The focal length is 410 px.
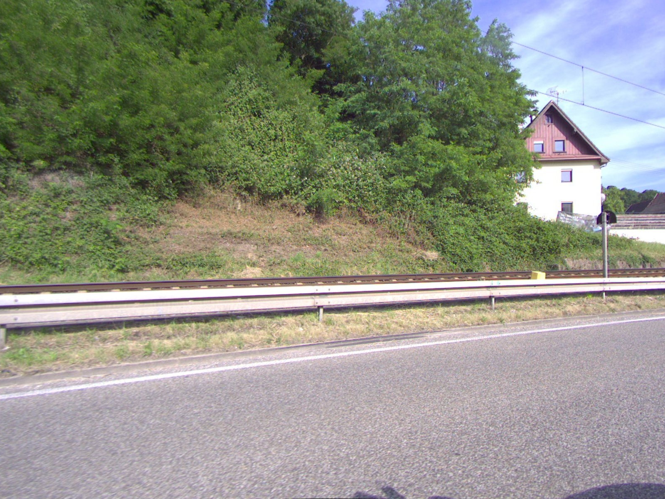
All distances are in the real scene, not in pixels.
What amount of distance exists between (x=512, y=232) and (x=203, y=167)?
15134 mm

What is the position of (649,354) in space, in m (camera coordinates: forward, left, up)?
(5.66, -4.44, -1.41)

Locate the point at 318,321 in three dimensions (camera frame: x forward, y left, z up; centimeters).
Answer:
(634, 21, -108)

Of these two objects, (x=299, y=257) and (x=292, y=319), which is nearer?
(x=292, y=319)

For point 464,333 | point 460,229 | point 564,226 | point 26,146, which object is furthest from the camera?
point 564,226

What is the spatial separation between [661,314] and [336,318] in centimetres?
771

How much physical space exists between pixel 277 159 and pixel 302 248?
20.6ft

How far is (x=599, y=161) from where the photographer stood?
3540 centimetres

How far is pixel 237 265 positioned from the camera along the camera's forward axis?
13614 mm

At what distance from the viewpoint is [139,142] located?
1426 cm

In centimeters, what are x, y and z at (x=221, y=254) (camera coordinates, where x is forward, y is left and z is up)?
(1368, 369, -16)

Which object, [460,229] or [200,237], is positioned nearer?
[200,237]

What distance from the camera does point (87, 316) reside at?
5.33 meters

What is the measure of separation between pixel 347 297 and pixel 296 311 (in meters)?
0.89

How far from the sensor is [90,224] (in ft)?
40.4

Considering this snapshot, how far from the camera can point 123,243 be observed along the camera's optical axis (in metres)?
12.5

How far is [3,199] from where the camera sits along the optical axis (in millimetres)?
11846

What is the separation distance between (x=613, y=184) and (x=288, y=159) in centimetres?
5952

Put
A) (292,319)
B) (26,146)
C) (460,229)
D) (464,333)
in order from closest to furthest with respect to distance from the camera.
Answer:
(292,319) → (464,333) → (26,146) → (460,229)

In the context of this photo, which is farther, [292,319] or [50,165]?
[50,165]

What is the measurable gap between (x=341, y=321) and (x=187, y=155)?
1157cm

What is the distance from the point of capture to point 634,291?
11.2 m

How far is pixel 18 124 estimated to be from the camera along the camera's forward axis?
12.1 m
